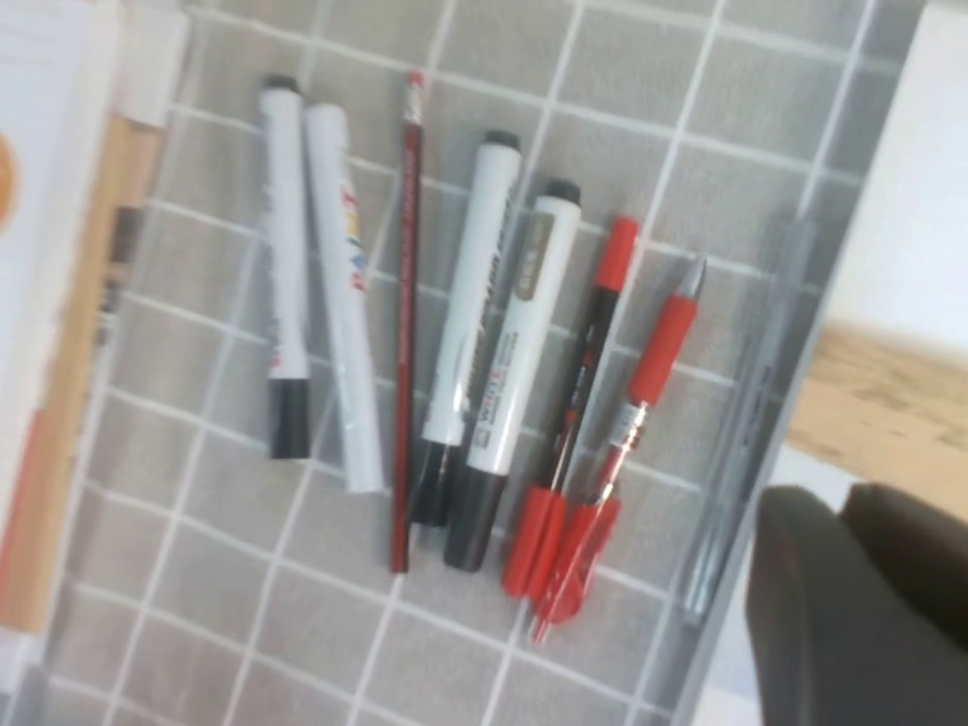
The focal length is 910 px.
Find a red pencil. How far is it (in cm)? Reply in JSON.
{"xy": [406, 318], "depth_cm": 34.0}
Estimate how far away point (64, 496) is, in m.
0.37
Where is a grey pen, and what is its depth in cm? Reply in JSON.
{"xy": [749, 410], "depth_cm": 31.7}
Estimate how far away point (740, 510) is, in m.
0.31
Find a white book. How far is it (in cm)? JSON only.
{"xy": [908, 197], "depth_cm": 29.2}
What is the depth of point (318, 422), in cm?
35.2
